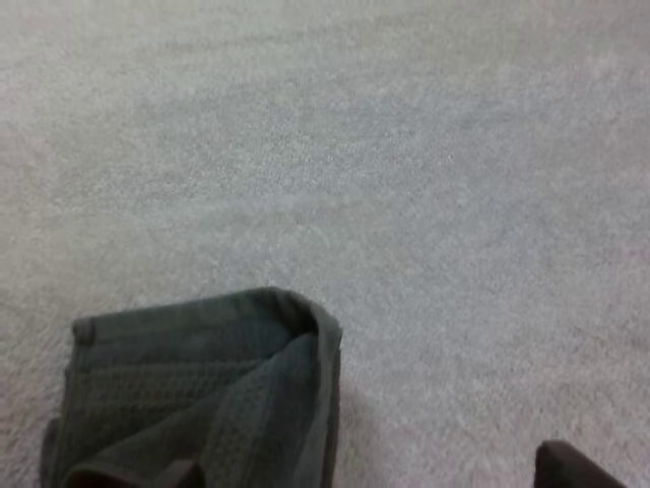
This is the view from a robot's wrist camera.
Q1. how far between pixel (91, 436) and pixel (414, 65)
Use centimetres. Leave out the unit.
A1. 35.1

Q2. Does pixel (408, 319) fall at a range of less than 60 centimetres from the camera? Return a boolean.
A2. True

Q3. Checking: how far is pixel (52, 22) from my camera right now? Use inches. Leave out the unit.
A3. 18.9

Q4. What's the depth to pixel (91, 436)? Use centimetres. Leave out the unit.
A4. 38.5

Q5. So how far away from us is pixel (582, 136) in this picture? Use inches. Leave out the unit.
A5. 18.8

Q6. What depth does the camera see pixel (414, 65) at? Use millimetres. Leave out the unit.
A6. 488

